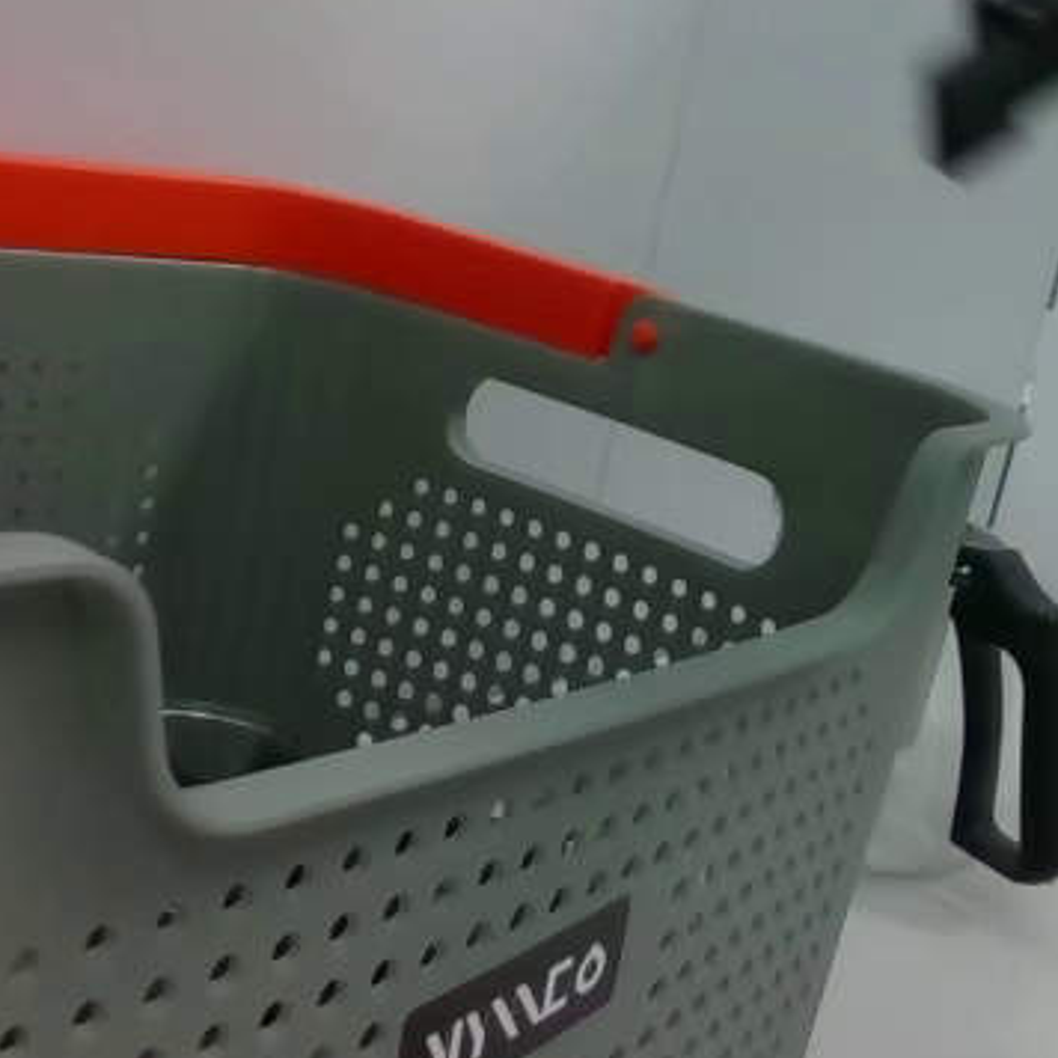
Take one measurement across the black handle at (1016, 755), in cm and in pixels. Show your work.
Actual size ≈ 11.0 cm
Opposite edges: (1016, 551), (1016, 881)
Size in the image = 881 - 551 = 330 px
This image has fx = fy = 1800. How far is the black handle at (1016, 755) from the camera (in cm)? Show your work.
Distance from the camera = focal length * actual size / size in the image = 1800 * 11.0 / 330 = 60.0 cm
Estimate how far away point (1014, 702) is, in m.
0.651
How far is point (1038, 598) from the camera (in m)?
0.597
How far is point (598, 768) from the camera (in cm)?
29.2
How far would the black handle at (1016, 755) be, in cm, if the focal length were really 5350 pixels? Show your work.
Distance from the camera = focal length * actual size / size in the image = 5350 * 11.0 / 330 = 178.3 cm
